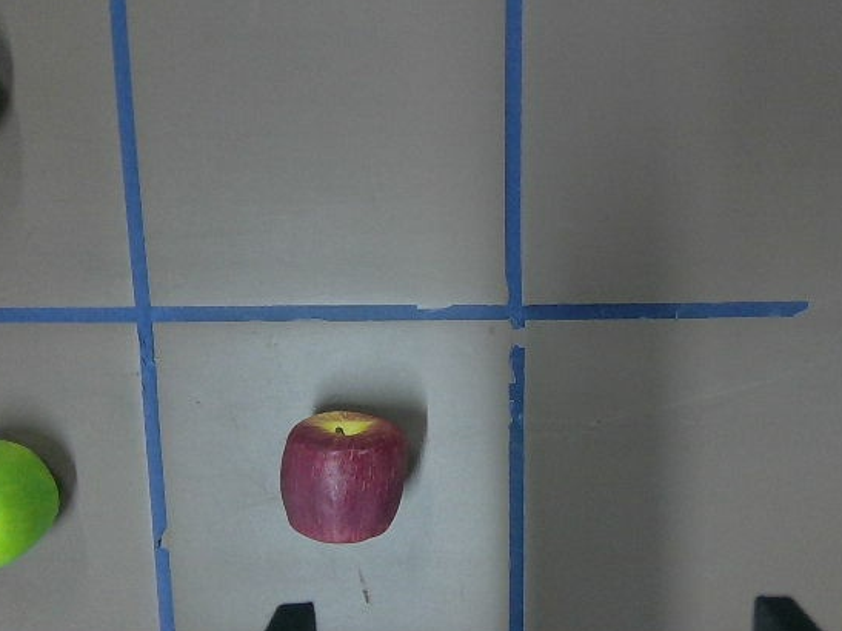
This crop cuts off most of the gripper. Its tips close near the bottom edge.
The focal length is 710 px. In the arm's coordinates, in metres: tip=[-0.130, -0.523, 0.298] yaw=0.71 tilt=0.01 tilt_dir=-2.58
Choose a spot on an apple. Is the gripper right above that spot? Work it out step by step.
Apple: pixel (345, 459)
Going straight down, the gripper lands at: (501, 393)
Offset right in the picture ≈ -0.090 m
Offset up in the picture ≈ -0.024 m
Picture right, in the arm's axes = (cos(yaw), sin(yaw)) = (cos(0.71), sin(0.71)) = (0.758, 0.652)
Picture up, in the arm's axes = (-sin(yaw), cos(yaw)) = (-0.652, 0.758)
Move = offset right × picture right + offset up × picture up = -0.090 × (0.758, 0.652) + (-0.024) × (-0.652, 0.758) = (-0.053, -0.077) m
Goal = tip + move = (-0.130, -0.523) + (-0.053, -0.077) = (-0.183, -0.600) m
Distance to move = √((-0.053)² + (-0.077)²) = 0.093 m
Lined up (within 0.02 m)? 0.093 ≥ 0.02, so no
